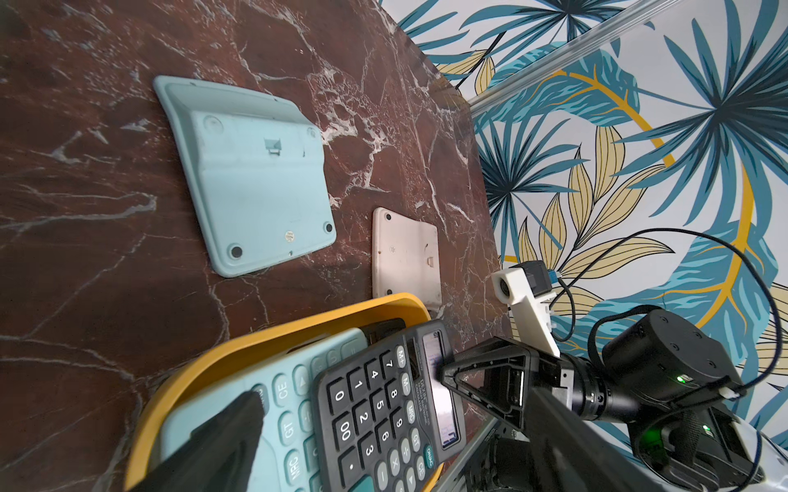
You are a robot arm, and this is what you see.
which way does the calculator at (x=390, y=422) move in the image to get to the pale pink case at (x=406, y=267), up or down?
up
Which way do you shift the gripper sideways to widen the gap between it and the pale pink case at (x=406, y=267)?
left
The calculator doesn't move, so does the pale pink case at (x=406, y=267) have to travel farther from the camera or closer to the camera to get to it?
closer
